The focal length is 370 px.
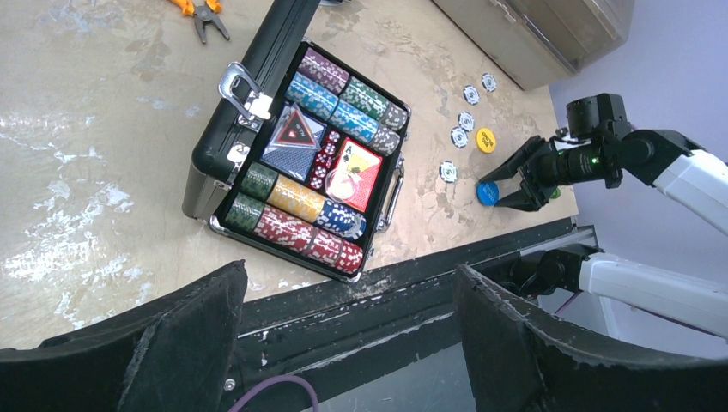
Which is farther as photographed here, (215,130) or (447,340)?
(447,340)

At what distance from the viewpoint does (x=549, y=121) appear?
84.4cm

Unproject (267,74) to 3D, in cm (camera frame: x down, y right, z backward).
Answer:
(-9.5, -7.2, -25.8)

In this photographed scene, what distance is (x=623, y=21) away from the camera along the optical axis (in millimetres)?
637

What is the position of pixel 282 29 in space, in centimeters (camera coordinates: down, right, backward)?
(-13.1, -6.4, -26.8)

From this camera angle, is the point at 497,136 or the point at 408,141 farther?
the point at 497,136

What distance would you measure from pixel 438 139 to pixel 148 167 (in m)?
0.454

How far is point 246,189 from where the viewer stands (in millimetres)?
442

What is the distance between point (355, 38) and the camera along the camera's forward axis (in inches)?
23.85

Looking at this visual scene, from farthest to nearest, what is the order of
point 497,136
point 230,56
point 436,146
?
point 497,136, point 436,146, point 230,56

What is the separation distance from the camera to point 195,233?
1.447 ft

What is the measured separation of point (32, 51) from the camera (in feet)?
1.278

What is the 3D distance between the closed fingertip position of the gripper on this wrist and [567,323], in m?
0.082

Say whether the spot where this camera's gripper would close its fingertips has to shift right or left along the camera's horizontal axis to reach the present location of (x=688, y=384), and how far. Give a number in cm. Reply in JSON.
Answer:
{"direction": "right", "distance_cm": 4.7}

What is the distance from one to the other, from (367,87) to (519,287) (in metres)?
0.435

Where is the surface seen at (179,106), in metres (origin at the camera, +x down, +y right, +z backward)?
(-0.127, -0.235, -0.454)

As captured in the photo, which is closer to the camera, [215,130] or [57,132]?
[215,130]

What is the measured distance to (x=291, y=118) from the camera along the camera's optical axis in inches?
19.05

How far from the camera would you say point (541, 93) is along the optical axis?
2.775 feet

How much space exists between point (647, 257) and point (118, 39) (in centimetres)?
98.5

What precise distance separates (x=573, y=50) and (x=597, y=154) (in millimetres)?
284

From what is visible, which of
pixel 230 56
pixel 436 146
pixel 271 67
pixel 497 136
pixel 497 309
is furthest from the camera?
pixel 497 136

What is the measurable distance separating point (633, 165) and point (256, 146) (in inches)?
19.21

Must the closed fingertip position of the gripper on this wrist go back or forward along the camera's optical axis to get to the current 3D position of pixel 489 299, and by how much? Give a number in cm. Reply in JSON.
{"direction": "back", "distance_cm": 4.3}

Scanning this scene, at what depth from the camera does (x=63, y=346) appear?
0.222 ft

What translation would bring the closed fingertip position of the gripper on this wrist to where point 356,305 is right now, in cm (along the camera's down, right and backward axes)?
(11.5, -1.1, -38.3)

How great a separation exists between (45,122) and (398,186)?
44.6 centimetres
